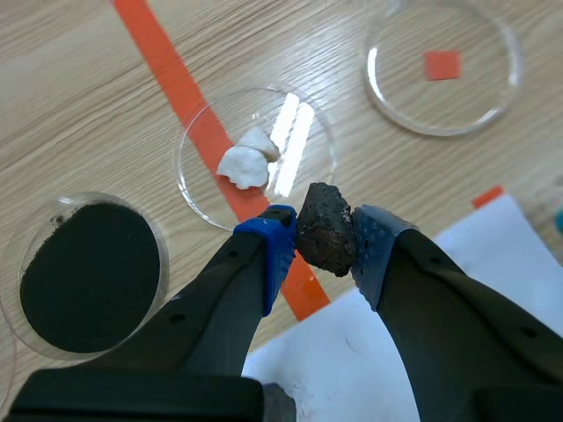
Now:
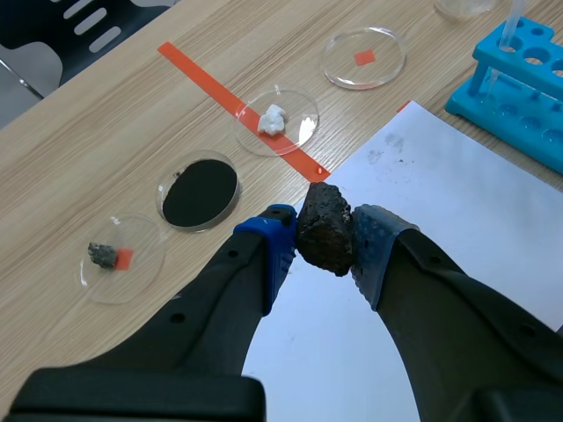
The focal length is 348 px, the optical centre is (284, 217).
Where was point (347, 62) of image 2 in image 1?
[411, 66]
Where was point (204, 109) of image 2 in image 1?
[132, 87]
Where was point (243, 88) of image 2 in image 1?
[209, 62]
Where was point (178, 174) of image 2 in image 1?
[59, 220]
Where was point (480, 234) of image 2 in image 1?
out of view
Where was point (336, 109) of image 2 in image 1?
[368, 164]
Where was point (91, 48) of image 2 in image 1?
out of view
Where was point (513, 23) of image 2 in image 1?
out of view
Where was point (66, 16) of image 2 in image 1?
out of view
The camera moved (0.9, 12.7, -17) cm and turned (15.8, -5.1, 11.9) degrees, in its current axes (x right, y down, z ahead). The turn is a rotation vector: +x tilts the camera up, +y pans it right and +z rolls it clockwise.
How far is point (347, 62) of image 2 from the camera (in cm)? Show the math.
In image 1: (411, 66)
Lens distortion: small
With the camera's turn undone = (411, 66) rotated by (-15.8, 5.1, -11.9) degrees = (412, 143)
Disparity in y = 143 - 62 = 81 px
Pixels from centre = 143 - 217 = -74 px
Depth = (focal length * move down - pixels from centre * move ahead) / disparity = (348 * 12.7 - (-74) * (-17)) / 81 = (4419.6 - 1258) / 81 = 3161.6 / 81 = 39.0 cm
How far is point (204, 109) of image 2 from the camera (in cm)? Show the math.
In image 1: (132, 87)
Lens distortion: small
With the camera's turn undone = (132, 87) rotated by (-15.8, 5.1, -11.9) degrees = (162, 218)
Disparity in y = 218 - 109 = 109 px
Pixels from centre = 218 - 217 = 1 px
Depth = (focal length * move down - pixels from centre * move ahead) / disparity = (348 * 12.7 - 1 * (-17)) / 109 = (4419.6 - (-17)) / 109 = 4436.6 / 109 = 40.7 cm
